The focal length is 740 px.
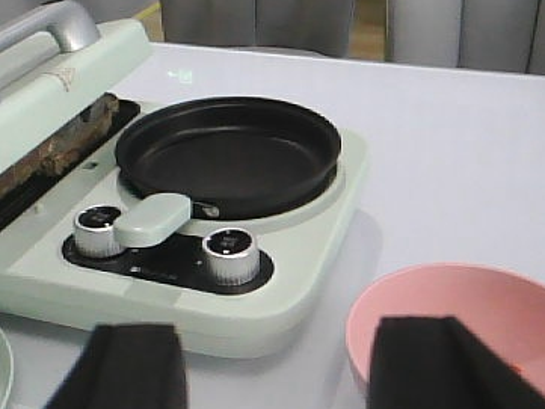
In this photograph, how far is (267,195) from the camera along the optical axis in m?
0.479

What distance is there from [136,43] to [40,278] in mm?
230

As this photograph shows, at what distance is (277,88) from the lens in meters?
0.834

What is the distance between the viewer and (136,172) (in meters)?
0.531

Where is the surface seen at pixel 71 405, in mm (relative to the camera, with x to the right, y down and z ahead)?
(-24, 24, 91)

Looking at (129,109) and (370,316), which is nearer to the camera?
(370,316)

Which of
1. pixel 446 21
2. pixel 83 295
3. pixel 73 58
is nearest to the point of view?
pixel 83 295

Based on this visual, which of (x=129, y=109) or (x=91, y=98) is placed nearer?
(x=91, y=98)

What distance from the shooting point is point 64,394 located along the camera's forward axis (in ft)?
0.307

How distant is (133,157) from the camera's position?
542 millimetres

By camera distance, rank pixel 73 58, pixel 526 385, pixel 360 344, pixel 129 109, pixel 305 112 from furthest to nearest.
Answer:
pixel 129 109, pixel 305 112, pixel 73 58, pixel 360 344, pixel 526 385

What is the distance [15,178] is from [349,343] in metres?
0.257

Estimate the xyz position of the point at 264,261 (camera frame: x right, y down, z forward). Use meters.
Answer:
(-0.005, 0.034, 0.442)

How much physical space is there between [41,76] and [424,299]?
284 mm

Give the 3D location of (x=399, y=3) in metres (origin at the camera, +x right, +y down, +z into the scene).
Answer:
(0.209, -0.331, 1.219)

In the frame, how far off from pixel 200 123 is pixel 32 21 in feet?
0.513

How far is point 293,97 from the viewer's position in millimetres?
807

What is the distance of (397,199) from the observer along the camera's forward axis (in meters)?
0.621

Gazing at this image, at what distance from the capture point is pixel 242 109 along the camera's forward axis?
599 millimetres

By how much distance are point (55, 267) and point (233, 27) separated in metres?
1.450

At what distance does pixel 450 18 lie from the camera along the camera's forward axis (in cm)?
125.8

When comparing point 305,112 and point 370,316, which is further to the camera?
point 305,112

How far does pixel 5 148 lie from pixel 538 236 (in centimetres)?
39.0
